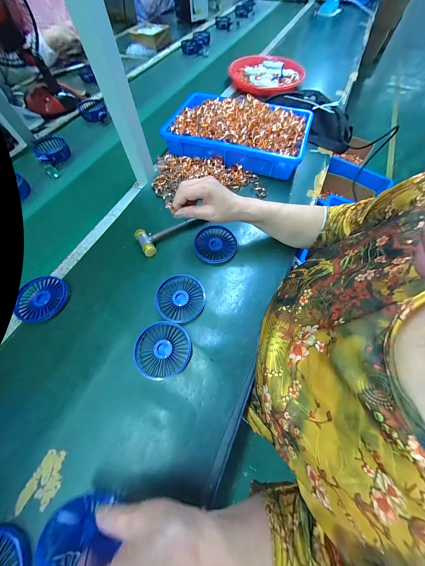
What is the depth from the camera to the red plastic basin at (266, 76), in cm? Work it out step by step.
Opposite edges: (228, 75), (305, 75)
True size parallel to the image plane ≈ 31.1 cm
Size in the image = 305 - 228 = 77 px
Focal length ≈ 190 px
Depth = focal length × true size / size in the image = 190 × 31.1 / 77 = 76.7 cm
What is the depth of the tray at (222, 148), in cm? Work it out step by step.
Opposite edges: (163, 124), (305, 153)
True size parallel to the image plane ≈ 39.8 cm
Size in the image = √((305 - 163)² + (153 - 124)²) = 145 px
Depth = focal length × true size / size in the image = 190 × 39.8 / 145 = 52.2 cm
